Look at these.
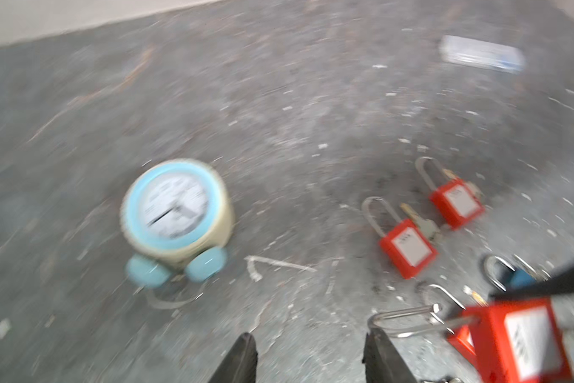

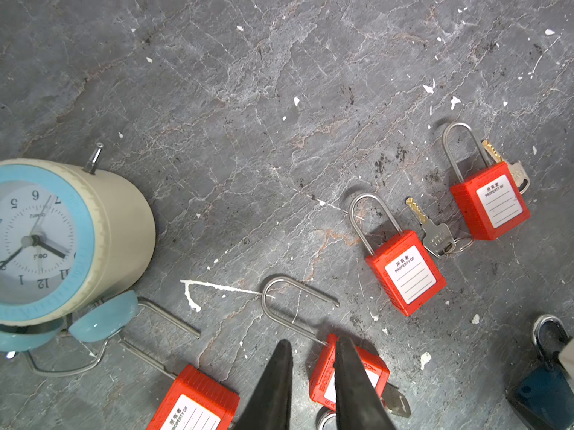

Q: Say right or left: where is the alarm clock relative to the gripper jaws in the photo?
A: left
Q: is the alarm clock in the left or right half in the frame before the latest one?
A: left
